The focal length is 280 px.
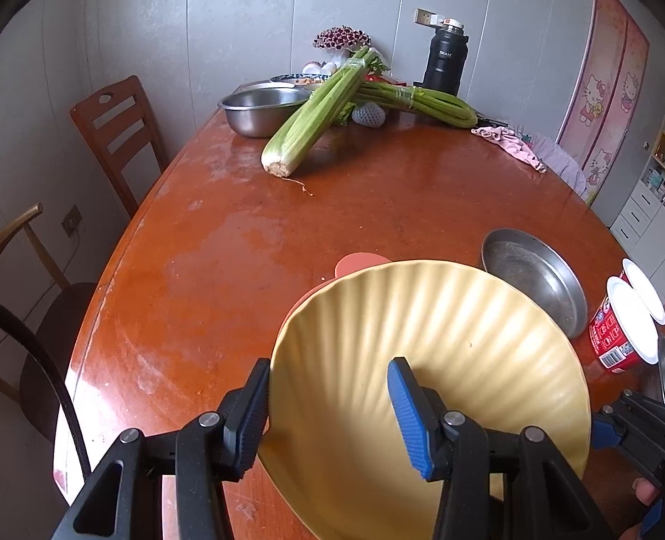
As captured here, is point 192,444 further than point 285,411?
No

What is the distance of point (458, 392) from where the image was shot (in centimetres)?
12.4

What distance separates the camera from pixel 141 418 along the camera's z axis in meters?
0.134

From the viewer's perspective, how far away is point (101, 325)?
0.175 metres

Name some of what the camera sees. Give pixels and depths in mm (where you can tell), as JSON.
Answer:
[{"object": "yellow fluted plate", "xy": [428, 361], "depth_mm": 132}, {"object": "black flask", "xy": [444, 60], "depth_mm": 540}, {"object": "steel bowl", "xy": [258, 111], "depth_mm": 366}, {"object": "big oval table", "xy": [226, 265], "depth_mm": 229}, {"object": "red cup", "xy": [617, 334]}]

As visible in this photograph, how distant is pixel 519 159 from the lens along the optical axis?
1.684ft

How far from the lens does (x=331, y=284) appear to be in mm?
135

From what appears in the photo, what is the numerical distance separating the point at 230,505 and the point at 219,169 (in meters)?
0.371

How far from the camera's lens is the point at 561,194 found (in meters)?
0.434

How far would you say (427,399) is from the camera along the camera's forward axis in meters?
0.086

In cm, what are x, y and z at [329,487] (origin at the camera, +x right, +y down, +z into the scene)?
(-0.1, 8.7, 8.9)

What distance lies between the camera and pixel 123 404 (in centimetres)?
13.7

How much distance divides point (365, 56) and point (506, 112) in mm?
1115

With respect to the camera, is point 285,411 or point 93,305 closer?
point 285,411

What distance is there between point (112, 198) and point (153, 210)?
102.3 centimetres

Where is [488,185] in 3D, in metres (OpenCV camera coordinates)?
(0.243, -0.137, 0.380)

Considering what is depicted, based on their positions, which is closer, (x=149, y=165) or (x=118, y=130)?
(x=118, y=130)

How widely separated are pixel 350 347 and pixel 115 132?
3.442ft
